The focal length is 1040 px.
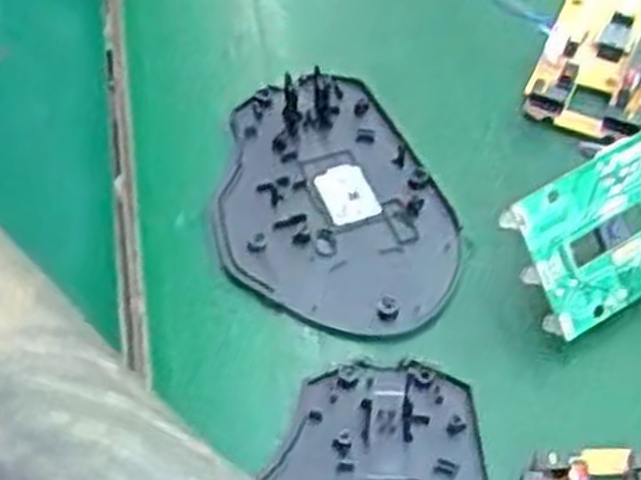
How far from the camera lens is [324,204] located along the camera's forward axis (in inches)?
13.60

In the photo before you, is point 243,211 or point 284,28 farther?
point 284,28

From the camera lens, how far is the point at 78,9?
413mm

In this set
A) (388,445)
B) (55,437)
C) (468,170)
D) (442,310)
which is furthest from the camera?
(468,170)

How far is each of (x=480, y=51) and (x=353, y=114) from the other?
53 millimetres

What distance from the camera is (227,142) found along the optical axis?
363 millimetres

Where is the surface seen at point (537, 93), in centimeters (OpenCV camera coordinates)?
(7.7, -5.2, 37.6)

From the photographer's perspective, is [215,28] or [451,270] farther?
[215,28]

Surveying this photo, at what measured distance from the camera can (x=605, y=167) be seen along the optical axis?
31.2cm

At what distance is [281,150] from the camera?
1.182 feet

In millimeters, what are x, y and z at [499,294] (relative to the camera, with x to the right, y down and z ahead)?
(56, 17, 324)

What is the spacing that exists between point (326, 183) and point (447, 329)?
6.7 centimetres

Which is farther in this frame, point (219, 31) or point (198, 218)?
point (219, 31)

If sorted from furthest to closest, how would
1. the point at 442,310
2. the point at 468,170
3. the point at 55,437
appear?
the point at 468,170 → the point at 442,310 → the point at 55,437

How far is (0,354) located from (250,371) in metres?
0.104

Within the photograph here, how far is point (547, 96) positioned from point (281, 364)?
143mm

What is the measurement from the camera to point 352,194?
1.144 feet

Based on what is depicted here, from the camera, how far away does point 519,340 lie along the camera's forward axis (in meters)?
0.314

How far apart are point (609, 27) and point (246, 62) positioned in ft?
0.449

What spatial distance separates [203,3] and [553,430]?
0.733 feet

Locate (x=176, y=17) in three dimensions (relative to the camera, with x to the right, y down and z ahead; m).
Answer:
(-0.056, -0.086, 0.416)

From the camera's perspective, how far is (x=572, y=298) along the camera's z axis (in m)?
0.307

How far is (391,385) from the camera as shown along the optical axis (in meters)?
0.304
